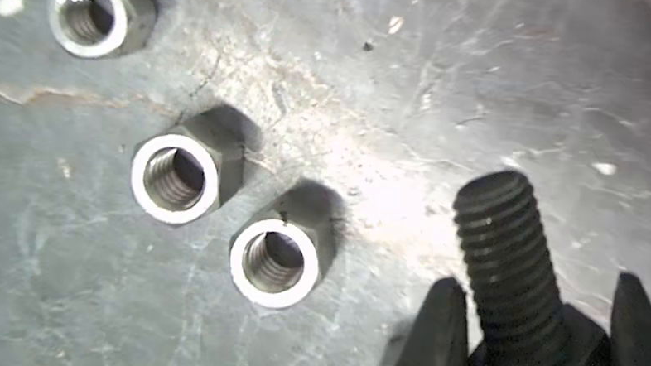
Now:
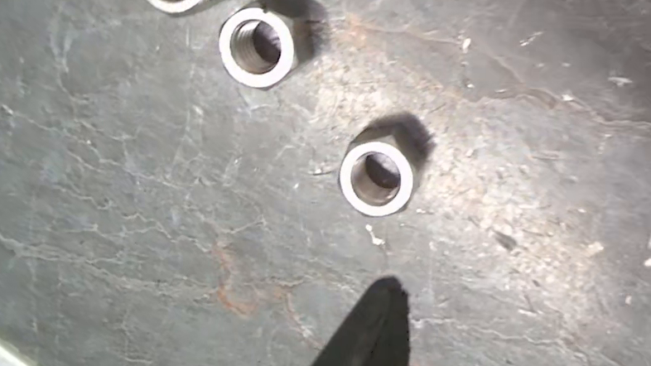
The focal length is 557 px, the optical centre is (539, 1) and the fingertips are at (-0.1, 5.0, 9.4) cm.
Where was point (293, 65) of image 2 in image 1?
[315, 279]
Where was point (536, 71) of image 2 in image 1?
[589, 275]
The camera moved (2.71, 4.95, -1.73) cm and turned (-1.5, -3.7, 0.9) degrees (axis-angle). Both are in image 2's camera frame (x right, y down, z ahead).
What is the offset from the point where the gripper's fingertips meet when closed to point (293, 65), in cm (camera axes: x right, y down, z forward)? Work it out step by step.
Match in image 1: (315, 279)
Lens distortion: small
With the camera's turn undone = (315, 279) rotated by (1.5, 3.7, -0.9) degrees = (362, 258)
Shift in y = 258 - 65 = 193 px
Pixels from centre = 258 - 1 = 257 px
Depth = (focal length * move down - pixels from centre * move ahead) / shift = (557 * 4.95 - 257 * (-1.73)) / 193 = (2757.15 - (-444.61)) / 193 = 3201.76 / 193 = 16.6 cm
Right of the camera = (x - centre x) * depth / focal length = (293 - 539) * 16.6 / 557 = -7.3 cm
Down from the camera = (y - centre y) * depth / focal length = (65 - 1) * 16.6 / 557 = 1.9 cm
Offset = (right, down, depth) - fingertips = (-7.3, 1.9, 16.6) - (-0.1, 5.0, 9.4) = (-7.2, -3.1, 7.2) cm
Would the fingertips close on that exact spot? no
